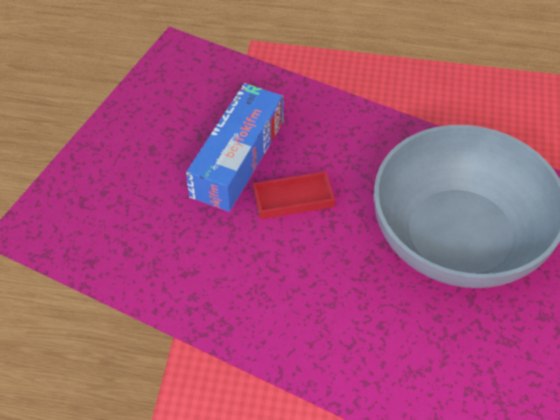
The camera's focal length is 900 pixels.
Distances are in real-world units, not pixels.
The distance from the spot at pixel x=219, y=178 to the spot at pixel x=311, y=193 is 3.8 inches.
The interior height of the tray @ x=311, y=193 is 0.3 inches.
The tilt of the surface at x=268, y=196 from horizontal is 0°.
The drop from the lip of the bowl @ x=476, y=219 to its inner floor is 2.1 inches.
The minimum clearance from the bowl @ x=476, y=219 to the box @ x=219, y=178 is 4.9 inches.
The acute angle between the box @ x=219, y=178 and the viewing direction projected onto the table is 24°.
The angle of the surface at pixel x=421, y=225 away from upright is 90°.
